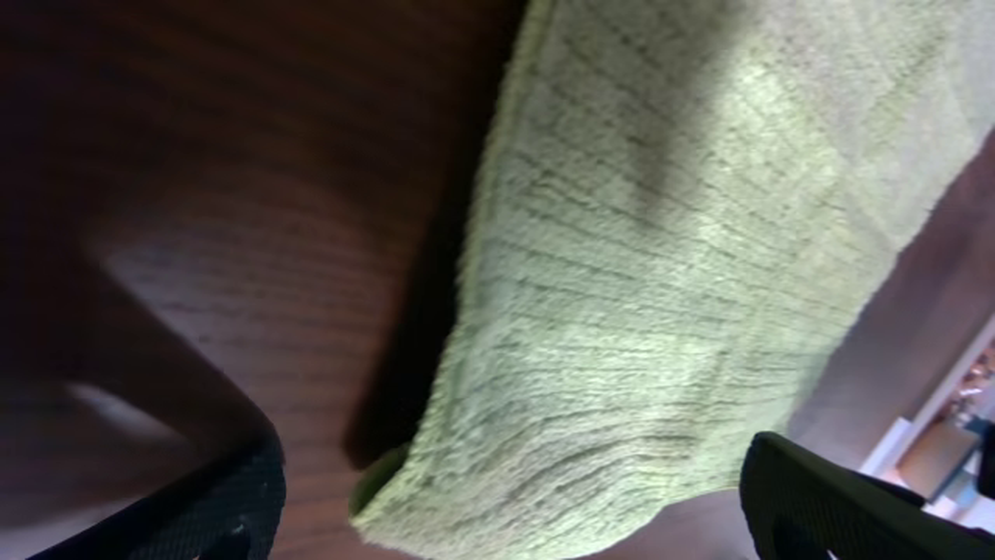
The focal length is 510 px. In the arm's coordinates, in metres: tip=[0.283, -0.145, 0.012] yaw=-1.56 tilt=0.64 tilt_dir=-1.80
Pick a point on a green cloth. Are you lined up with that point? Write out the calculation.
Green cloth: at (734, 139)
Where the gripper would land if lowered vertically: (425, 373)
Offset right in the image ≈ 0.093 m
Offset up in the image ≈ 0.038 m
Image right, in the arm's axes = (cos(yaw), sin(yaw)) = (cos(-1.56), sin(-1.56)) = (0.011, -1.000)
Image up, in the arm's axes = (-sin(yaw), cos(yaw)) = (1.000, 0.011)
Move = offset right · image right + offset up · image up = 0.093 · (0.011, -1.000) + 0.038 · (1.000, 0.011) = (0.039, -0.093) m
Target = tip + move = (0.283, -0.145) + (0.039, -0.093) = (0.322, -0.238) m
Distance to move = √(0.039² + (-0.093)²) = 0.101 m
Lined up (within 0.02 m)? 0.101 ≥ 0.02, so no
